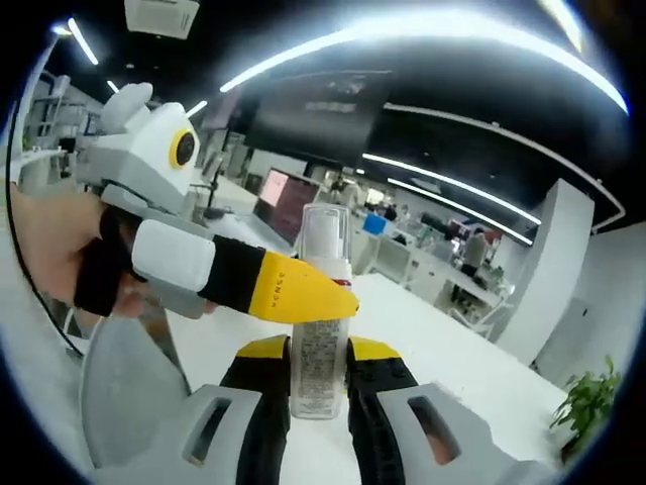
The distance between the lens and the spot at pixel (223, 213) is 31.9in.
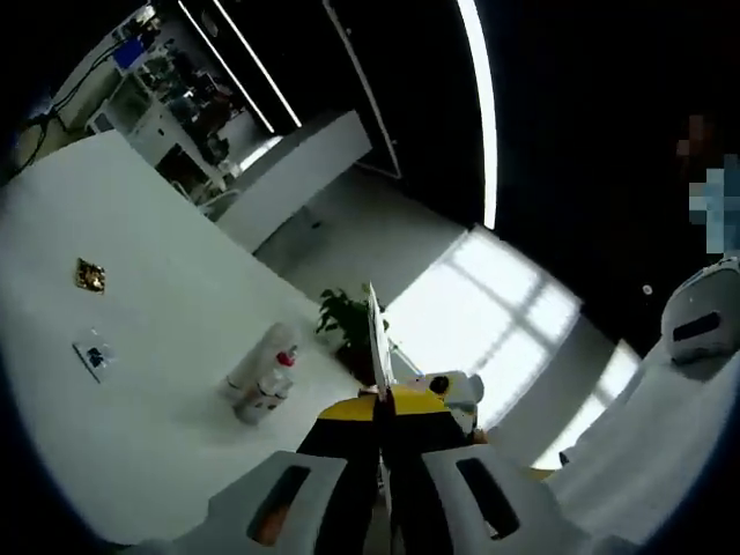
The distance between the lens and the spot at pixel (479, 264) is 106.6in.
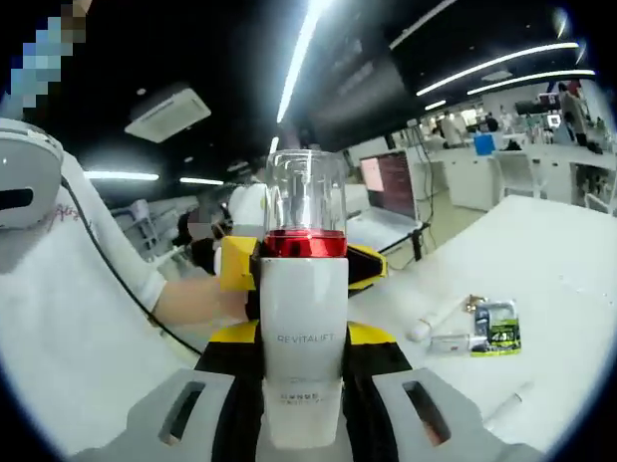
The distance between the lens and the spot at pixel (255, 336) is 3.5in.
